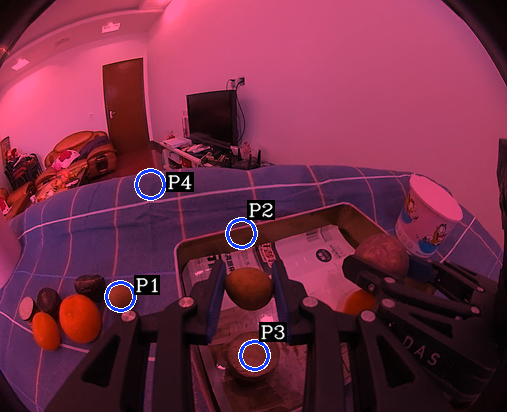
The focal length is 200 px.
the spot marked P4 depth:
0.224 m
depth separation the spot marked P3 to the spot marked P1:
0.041 m
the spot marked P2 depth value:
0.182 m
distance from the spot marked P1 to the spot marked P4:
0.143 m
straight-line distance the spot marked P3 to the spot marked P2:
0.111 m
